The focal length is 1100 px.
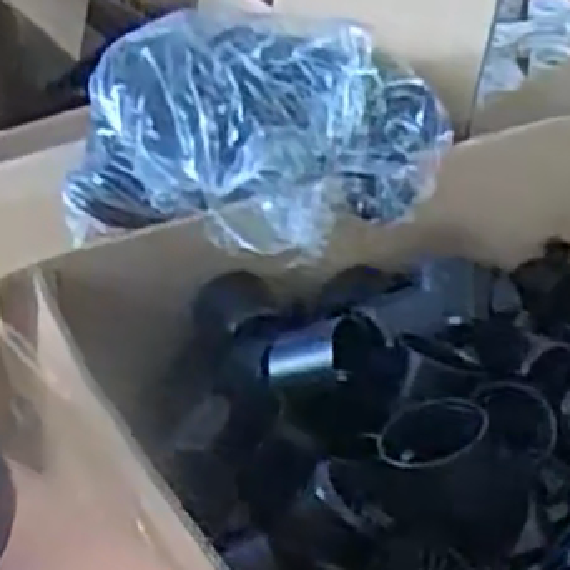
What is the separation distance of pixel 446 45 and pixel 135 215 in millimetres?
325

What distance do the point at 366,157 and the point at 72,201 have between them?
23.7 cm

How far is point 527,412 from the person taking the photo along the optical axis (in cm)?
70.6

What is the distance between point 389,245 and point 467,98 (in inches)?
8.48

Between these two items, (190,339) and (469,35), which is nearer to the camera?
(190,339)

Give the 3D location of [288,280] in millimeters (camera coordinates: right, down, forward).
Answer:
(3, -4, 839)

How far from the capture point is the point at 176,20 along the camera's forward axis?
85.8 cm

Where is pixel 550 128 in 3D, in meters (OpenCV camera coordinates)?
(0.207, -0.122, 0.856)

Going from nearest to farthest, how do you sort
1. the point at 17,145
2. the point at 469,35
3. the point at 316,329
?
the point at 316,329 → the point at 469,35 → the point at 17,145

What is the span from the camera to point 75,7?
5.093 feet

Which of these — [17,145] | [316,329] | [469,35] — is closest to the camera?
[316,329]

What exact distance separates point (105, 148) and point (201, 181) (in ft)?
0.386

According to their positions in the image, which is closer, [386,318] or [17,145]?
[386,318]

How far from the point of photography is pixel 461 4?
36.83 inches

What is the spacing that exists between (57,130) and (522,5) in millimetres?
789

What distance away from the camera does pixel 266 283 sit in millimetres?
842

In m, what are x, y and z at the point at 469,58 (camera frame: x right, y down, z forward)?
(0.159, -0.195, 0.947)

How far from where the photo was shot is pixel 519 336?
2.499 ft

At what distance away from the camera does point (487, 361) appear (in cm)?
74.8

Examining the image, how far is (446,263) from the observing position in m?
0.794

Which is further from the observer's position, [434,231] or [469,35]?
[469,35]

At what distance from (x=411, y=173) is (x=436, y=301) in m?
0.102

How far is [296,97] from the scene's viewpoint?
0.796m
